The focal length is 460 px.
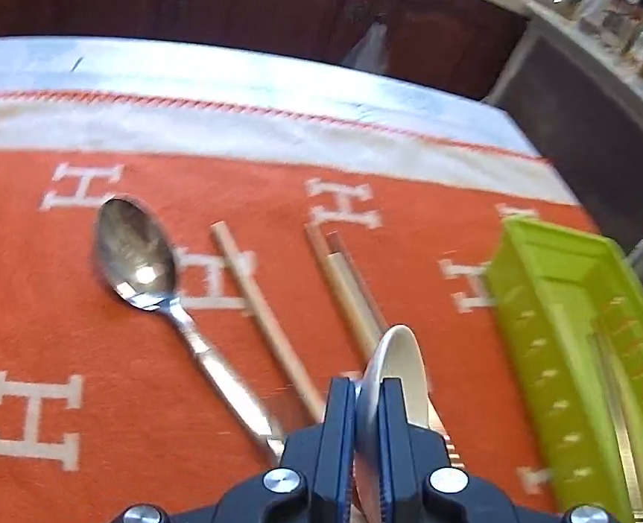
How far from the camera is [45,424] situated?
0.165 metres

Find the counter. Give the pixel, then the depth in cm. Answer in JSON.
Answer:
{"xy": [229, 72], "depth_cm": 40.6}

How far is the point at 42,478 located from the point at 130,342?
79 millimetres

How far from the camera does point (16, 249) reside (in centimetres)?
21.4

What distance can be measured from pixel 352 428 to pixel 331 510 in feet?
0.089

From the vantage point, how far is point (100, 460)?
0.164m

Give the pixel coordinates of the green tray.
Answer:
(558,319)

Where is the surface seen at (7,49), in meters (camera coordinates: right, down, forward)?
(-0.322, -0.211, 0.346)

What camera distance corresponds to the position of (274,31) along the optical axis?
0.868 metres

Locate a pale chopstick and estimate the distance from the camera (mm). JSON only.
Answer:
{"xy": [260, 305], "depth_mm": 235}

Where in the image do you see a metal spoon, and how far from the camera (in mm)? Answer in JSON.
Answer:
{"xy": [137, 260], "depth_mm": 220}

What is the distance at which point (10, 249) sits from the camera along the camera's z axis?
0.698 ft

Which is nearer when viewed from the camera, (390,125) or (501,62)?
(390,125)

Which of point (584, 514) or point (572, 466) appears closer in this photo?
point (584, 514)

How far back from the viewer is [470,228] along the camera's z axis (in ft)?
1.129

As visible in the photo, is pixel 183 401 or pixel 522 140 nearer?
pixel 183 401

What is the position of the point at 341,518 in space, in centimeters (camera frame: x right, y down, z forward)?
(0.3, 4.6, 7.3)

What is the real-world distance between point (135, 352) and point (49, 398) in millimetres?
48

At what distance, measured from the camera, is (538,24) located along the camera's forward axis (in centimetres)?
85.9

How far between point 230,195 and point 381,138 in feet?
0.546

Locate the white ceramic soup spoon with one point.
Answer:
(413, 369)

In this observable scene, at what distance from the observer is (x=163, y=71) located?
0.378 metres
